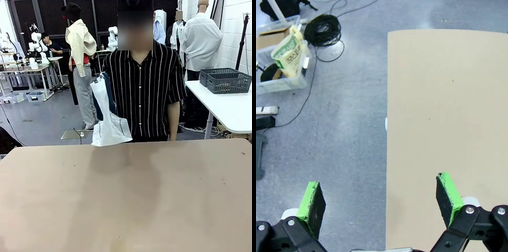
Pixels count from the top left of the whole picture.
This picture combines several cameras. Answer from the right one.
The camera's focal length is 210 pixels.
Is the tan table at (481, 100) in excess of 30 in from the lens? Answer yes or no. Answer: No
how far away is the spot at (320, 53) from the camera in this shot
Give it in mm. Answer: 1717 mm
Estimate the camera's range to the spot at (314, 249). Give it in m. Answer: 0.073 m
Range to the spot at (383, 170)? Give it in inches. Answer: 51.0 in
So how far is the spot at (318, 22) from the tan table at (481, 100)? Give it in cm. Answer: 195.8 cm
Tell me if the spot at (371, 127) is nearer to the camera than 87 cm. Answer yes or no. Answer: No
